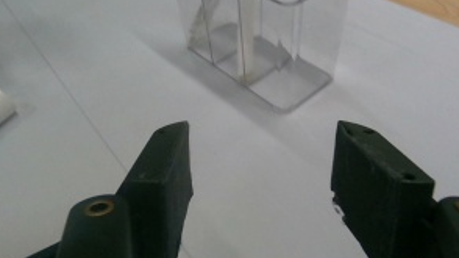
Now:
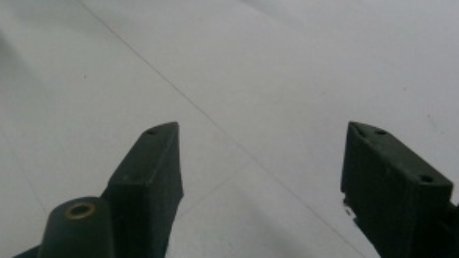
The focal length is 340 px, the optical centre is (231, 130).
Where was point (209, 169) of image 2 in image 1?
out of view
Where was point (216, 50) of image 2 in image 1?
[231, 198]
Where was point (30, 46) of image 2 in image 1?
[34, 182]
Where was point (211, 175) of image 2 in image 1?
out of view
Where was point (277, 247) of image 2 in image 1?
out of view
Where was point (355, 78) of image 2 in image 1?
hidden
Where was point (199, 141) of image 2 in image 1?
out of view
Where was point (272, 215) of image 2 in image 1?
out of view
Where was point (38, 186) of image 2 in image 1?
out of view
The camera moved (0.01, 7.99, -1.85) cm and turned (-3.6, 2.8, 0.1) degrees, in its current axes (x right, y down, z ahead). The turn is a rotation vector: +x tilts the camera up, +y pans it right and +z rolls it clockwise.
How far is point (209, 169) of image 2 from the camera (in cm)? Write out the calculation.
Same point in image 1: out of view, so can't triangulate
Depth by eye ≈ 16.8 cm
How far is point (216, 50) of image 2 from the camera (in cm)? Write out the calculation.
Same point in image 1: (231, 198)
Lens distortion: small
Without the rotation = (231, 198) rotated by (3.6, -2.8, -0.1) degrees = (215, 176)
Parallax in y = 176 − 50 = 126 px
Pixels from centre = 176 − 130 = 46 px
Depth = (focal length × move down − pixels from centre × move ahead) / parallax = (340 × 7.99 − 46 × (-1.85)) / 126 = (2716.6 − (-85.1)) / 126 = 2801.7 / 126 = 22.2 cm
